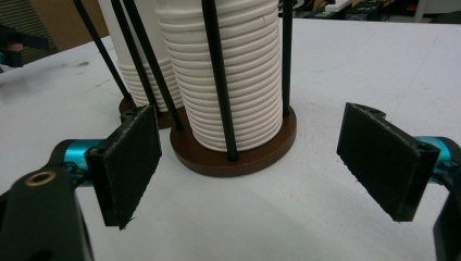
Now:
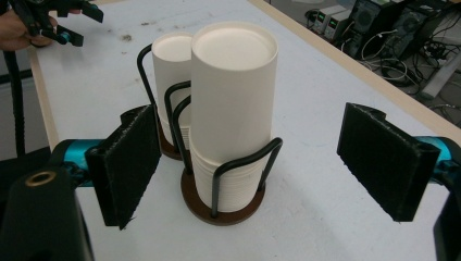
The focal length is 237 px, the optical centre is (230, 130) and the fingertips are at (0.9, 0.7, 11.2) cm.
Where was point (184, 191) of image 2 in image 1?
[177, 149]
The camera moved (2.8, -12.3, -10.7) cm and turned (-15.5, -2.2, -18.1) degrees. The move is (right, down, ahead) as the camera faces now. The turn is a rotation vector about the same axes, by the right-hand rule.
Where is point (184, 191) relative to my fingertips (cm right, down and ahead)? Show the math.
Same point in image 1: (177, 149)
Lens distortion: small
With the camera's turn undone = (177, 149) rotated by (15.5, 2.2, 18.1) degrees = (192, 69)
Disparity in y = 69 - 191 = -122 px
Pixels from centre = 69 - 130 = -61 px
Depth = (focal length · move down - pixels from centre · move ahead) / disparity = (237 · (-12.3) - (-61) · (-10.7)) / (-122) = (-2915.1 - 652.7) / (-122) = -3567.8 / (-122) = 29.2 cm
Right of the camera ≈ -5.7 cm
Down from the camera ≈ 7.7 cm
Offset = (right, down, depth) - fingertips = (-5.7, 7.7, 29.2) - (0.9, 0.7, 11.2) = (-6.6, 7.0, 18.0) cm
Is that point where the fingertips would close? no
